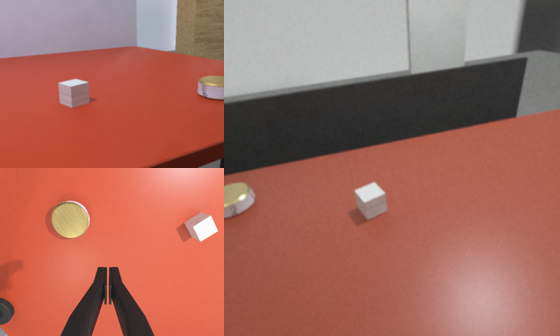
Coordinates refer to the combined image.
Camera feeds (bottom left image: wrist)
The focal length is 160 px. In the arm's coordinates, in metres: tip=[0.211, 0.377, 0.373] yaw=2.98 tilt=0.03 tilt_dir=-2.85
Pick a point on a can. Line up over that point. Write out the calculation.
Can: pixel (70, 219)
Spot straight below the gripper: (105, 218)
Error right in the picture ≈ -0.080 m
Error up in the picture ≈ 0.003 m
Picture right, in the arm's axes = (cos(yaw), sin(yaw)) = (cos(2.98), sin(2.98)) = (-0.987, 0.161)
Picture up, in the arm's axes = (-sin(yaw), cos(yaw)) = (-0.161, -0.987)
Move = error right × picture right + error up × picture up = -0.080 × (-0.987, 0.161) + 0.003 × (-0.161, -0.987) = (0.078, -0.016) m
Goal = tip + move = (0.211, 0.377) + (0.078, -0.016) = (0.289, 0.361) m
Length of the move = √(0.078² + (-0.016)²) = 0.080 m
Lined up to begin with (within 0.02 m)? 0.080 ≥ 0.02, so no
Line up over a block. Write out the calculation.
Block: pixel (201, 226)
Spot straight below the gripper: (105, 218)
Error right in the picture ≈ 0.219 m
Error up in the picture ≈ -0.008 m
Picture right, in the arm's axes = (cos(yaw), sin(yaw)) = (cos(2.98), sin(2.98)) = (-0.987, 0.161)
Picture up, in the arm's axes = (-sin(yaw), cos(yaw)) = (-0.161, -0.987)
Move = error right × picture right + error up × picture up = 0.219 × (-0.987, 0.161) + (-0.008) × (-0.161, -0.987) = (-0.215, 0.043) m
Goal = tip + move = (0.211, 0.377) + (-0.215, 0.043) = (-0.004, 0.420) m
Length of the move = √((-0.215)² + 0.043²) = 0.219 m
Lined up to begin with (within 0.02 m)? 0.219 ≥ 0.02, so no
